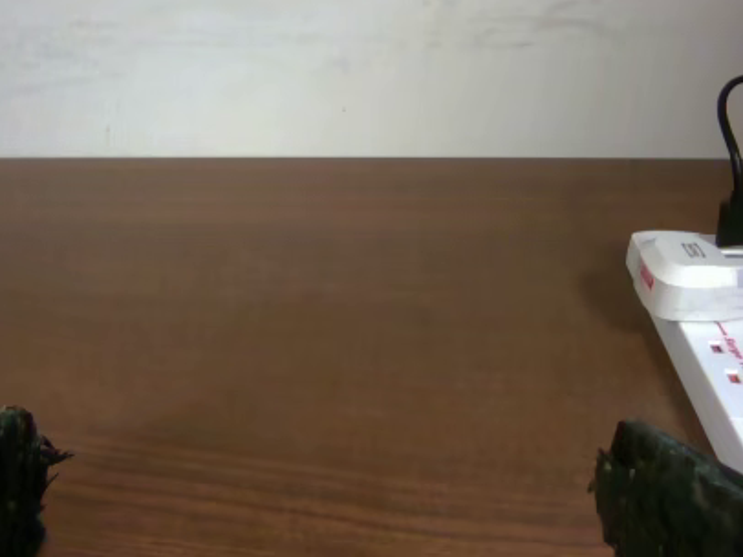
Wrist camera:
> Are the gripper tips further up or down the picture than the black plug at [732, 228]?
The gripper tips are further down in the picture.
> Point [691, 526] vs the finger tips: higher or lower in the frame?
In the frame, point [691, 526] appears lower than the finger tips.
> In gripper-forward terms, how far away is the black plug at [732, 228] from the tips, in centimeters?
The black plug at [732, 228] is 23.1 centimeters ahead.
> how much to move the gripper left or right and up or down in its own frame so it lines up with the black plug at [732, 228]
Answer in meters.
The gripper should go 0.227 meters to the right and 0.068 meters down.
